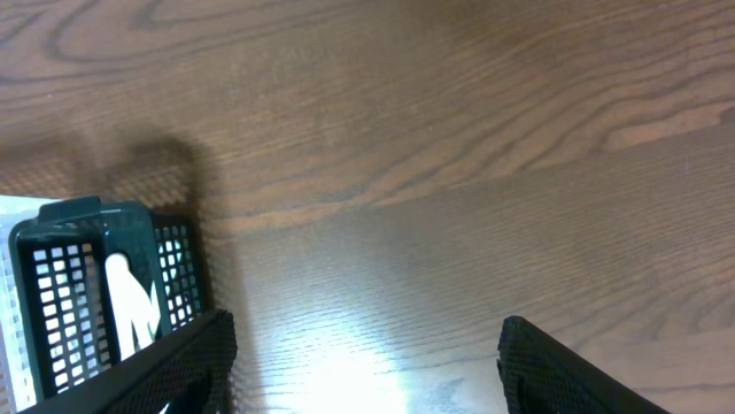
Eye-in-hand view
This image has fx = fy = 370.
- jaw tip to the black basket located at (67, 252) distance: 0.382 meters
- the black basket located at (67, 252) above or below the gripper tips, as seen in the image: above
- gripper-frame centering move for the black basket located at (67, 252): 0.285 meters left, then 0.115 meters down
